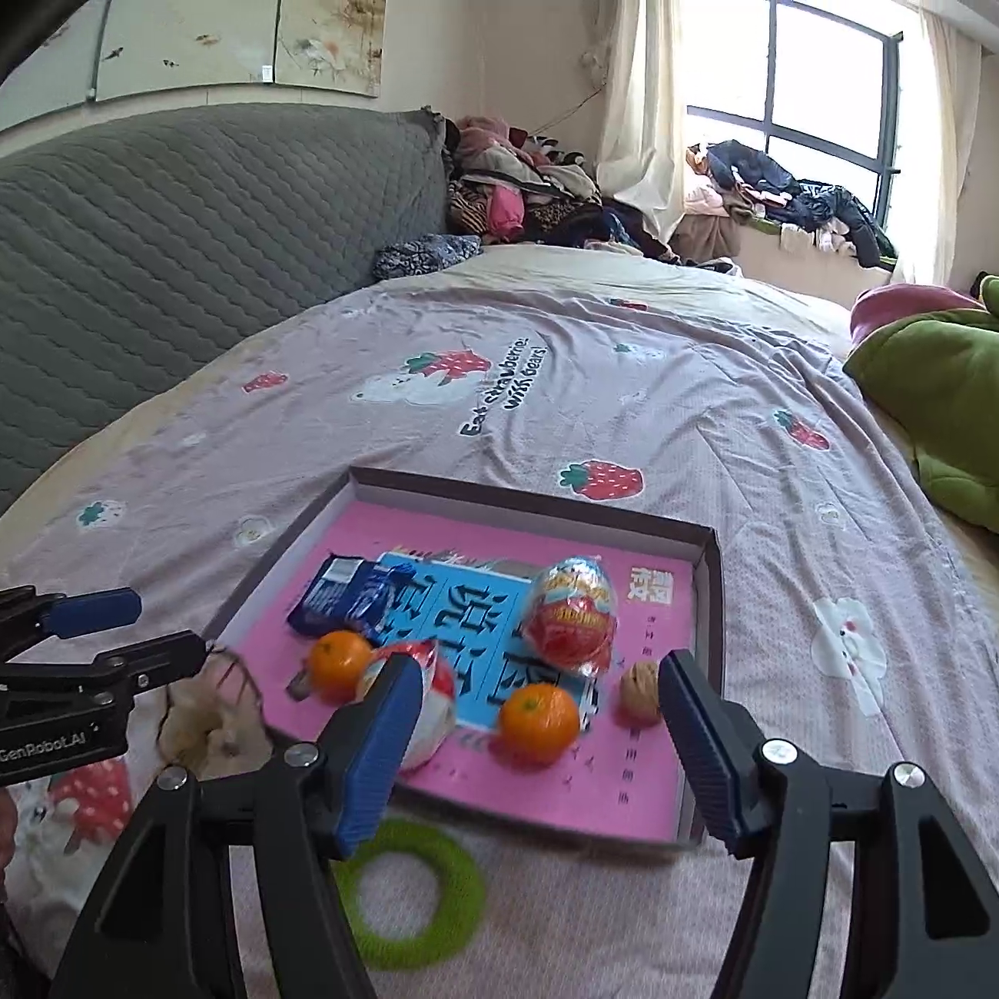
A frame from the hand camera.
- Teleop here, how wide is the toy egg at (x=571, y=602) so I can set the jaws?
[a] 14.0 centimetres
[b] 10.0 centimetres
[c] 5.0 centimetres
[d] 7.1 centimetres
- [c]
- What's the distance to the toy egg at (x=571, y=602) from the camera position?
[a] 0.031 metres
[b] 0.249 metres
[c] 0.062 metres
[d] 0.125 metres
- [b]
